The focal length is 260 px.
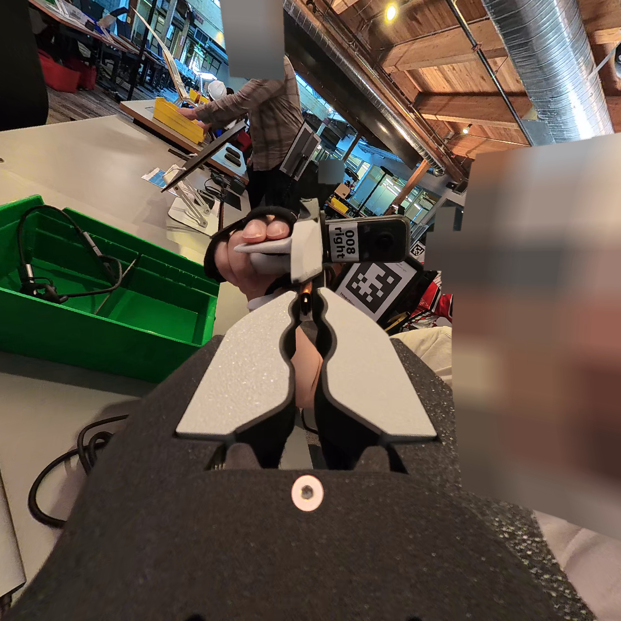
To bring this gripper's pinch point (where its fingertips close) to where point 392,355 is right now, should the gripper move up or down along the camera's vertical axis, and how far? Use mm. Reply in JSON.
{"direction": "down", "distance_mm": 24}

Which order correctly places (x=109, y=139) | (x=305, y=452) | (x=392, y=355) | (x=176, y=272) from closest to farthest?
1. (x=392, y=355)
2. (x=305, y=452)
3. (x=176, y=272)
4. (x=109, y=139)

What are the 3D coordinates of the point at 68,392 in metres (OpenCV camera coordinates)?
(-0.284, 0.097, 0.306)

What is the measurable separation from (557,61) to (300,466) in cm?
324.8

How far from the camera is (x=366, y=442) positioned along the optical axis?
6.5cm

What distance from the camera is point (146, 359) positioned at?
0.338 metres

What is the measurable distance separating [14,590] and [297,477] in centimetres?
31.4

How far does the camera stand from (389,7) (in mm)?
3775

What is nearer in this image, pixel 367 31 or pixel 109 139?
pixel 109 139

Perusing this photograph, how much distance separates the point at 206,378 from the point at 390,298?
828mm

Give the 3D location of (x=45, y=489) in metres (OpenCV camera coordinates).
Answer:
(-0.244, 0.164, 0.240)

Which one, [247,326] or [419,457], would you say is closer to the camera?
[419,457]

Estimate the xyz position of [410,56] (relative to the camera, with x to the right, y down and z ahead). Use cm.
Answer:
(161.3, -411.2, 421.2)

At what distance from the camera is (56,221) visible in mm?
396

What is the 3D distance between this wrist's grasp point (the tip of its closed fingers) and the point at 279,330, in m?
0.050

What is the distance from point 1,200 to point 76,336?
404mm

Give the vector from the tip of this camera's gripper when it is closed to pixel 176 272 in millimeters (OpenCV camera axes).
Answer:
(-247, -61, 338)

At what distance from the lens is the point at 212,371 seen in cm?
8.0

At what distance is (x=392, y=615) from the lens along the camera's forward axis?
37mm

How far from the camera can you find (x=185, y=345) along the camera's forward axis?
1.085 ft

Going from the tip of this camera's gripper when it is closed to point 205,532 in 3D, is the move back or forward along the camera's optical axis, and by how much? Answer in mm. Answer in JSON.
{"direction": "back", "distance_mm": 100}

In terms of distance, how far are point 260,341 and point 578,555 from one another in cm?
36.8

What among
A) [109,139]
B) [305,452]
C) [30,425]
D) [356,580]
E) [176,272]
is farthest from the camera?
[109,139]

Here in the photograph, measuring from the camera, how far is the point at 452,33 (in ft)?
11.425

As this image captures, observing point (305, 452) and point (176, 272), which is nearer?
point (305, 452)

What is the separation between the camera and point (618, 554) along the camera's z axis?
225 mm

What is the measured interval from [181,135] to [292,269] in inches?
79.64
